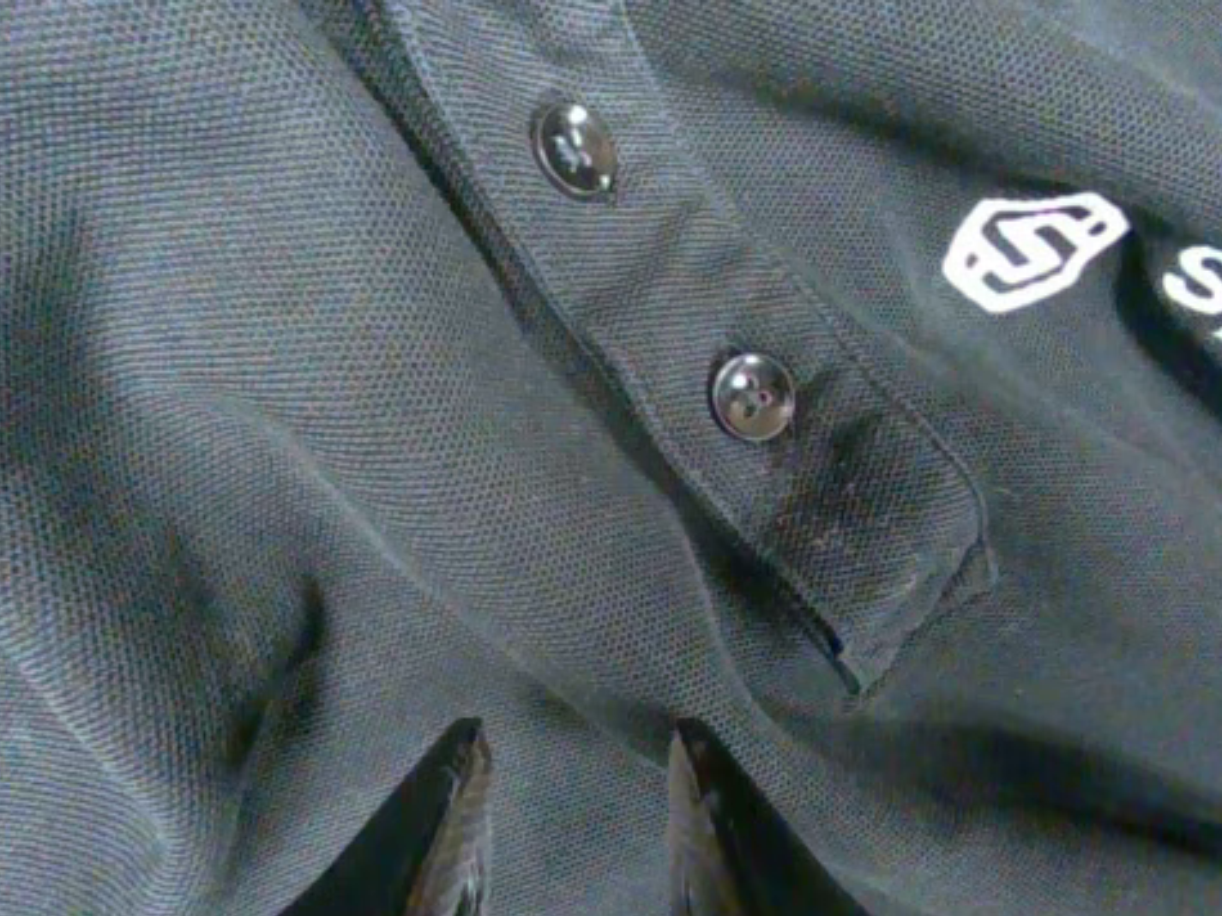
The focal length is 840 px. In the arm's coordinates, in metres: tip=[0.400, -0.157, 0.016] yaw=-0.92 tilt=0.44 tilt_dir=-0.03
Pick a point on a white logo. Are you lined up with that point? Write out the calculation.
White logo: pixel (1025, 248)
Spot straight below the gripper: (536, 687)
Offset right in the image ~ 0.069 m
Offset up in the image ~ 0.061 m
Image right, in the arm's axes = (cos(yaw), sin(yaw)) = (cos(-0.92), sin(-0.92)) = (0.606, -0.796)
Image up, in the arm's axes = (-sin(yaw), cos(yaw)) = (0.796, 0.606)
Move = offset right * image right + offset up * image up = 0.069 * (0.606, -0.796) + 0.061 * (0.796, 0.606) = (0.090, -0.018) m
Target = tip + move = (0.400, -0.157) + (0.090, -0.018) = (0.490, -0.175) m
Distance to move = sqrt(0.090**2 + (-0.018)**2) = 0.092 m
Lined up (within 0.02 m)? 0.092 >= 0.02, so no
